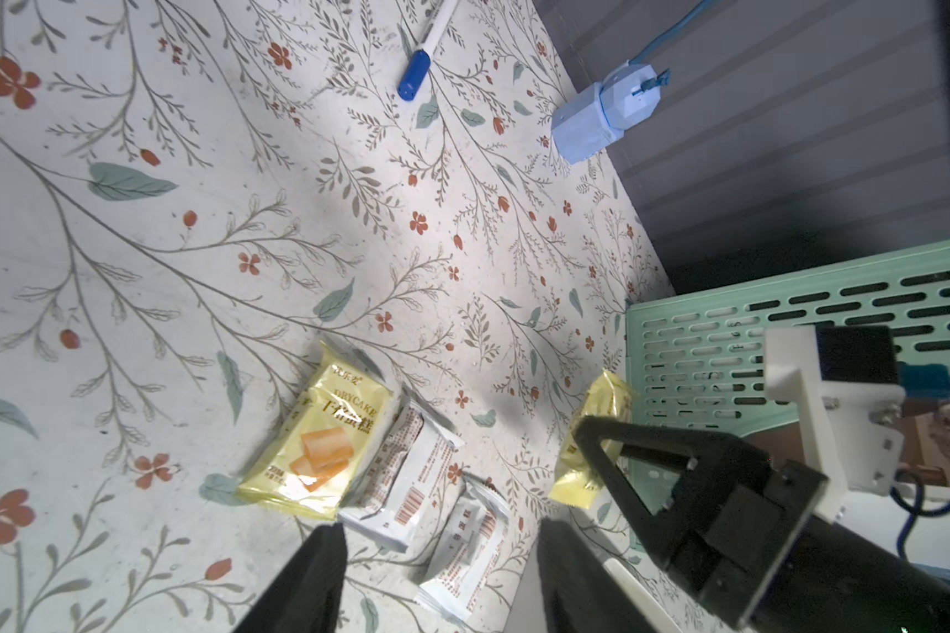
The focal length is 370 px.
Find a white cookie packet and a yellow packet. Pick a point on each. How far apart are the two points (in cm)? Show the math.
White cookie packet: at (476, 527), depth ~ 25.3 cm
Yellow packet: at (300, 477), depth ~ 18.8 cm
Gap across the image ~ 11.2 cm
Depth gap = 25.3 - 18.8 = 6.5 cm
Total distance = sqrt(gap across the image**2 + depth gap**2) = sqrt(11.2**2 + 6.5**2) = 12.9 cm
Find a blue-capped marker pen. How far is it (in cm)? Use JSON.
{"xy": [413, 76], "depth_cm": 28.2}
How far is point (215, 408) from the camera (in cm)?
18.5
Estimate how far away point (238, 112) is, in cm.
21.1
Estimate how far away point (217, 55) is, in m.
0.21
